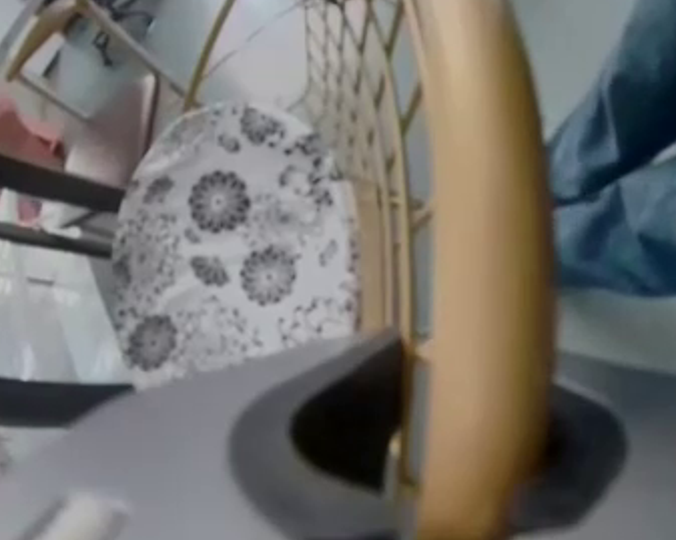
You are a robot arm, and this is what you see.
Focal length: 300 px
> Give the depth of point (163, 267) relative to the camera. (Unit: millimetres)
431mm.
> distance point (239, 191) and point (235, 229)
(Unit: millimetres)
48mm.
> Calculate the distance from point (157, 203) to point (227, 125). (Unit: millimetres)
165mm.
> What's the depth of point (227, 125) in this frame in millimetres?
368mm.
> Could you estimate how far point (225, 249) is from the camera in millimetres?
397mm.
